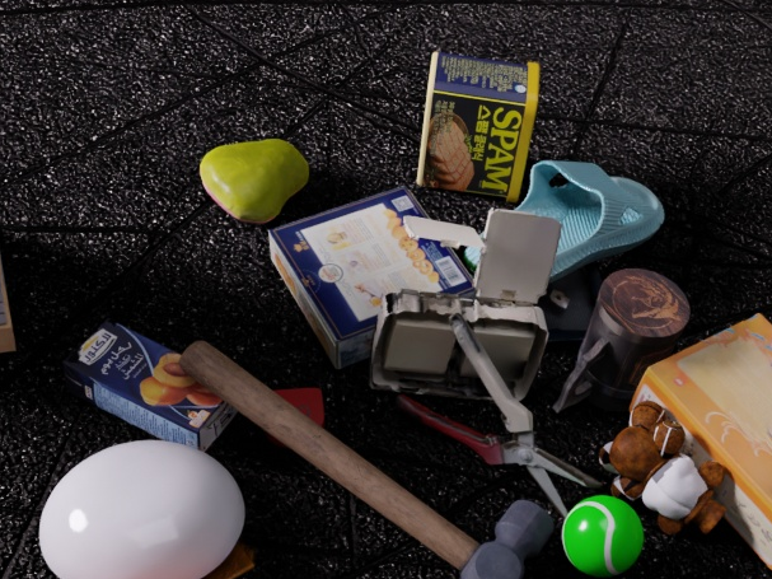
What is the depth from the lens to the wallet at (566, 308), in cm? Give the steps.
Edge pixels: (587, 265), (565, 342)
Physical span across the view: about 7.6 cm
Span in the image = sqrt((587 - 565)^2 + (342 - 265)^2) = 80 px
Focal length: about 1170 px
Distance = focal length * physical span / span in the image = 1170 * 7.6 / 80 = 111.2 cm
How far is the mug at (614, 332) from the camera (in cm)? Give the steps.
Edge pixels: (656, 272), (603, 406)
Physical span across the view: about 12.7 cm
Span in the image = sqrt((656 - 603)^2 + (406 - 272)^2) = 144 px
Distance = focal length * physical span / span in the image = 1170 * 12.7 / 144 = 103.2 cm
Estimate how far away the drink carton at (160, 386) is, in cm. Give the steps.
Edge pixels: (78, 348), (225, 427)
Physical span across the view: about 13.6 cm
Span in the image = sqrt((225 - 78)^2 + (427 - 348)^2) = 167 px
Distance = focal length * physical span / span in the image = 1170 * 13.6 / 167 = 95.3 cm
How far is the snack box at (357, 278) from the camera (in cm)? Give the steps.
Edge pixels: (313, 332), (451, 249)
Physical span across the view: about 14.7 cm
Span in the image = sqrt((451 - 313)^2 + (332 - 249)^2) = 161 px
Distance = focal length * physical span / span in the image = 1170 * 14.7 / 161 = 106.8 cm
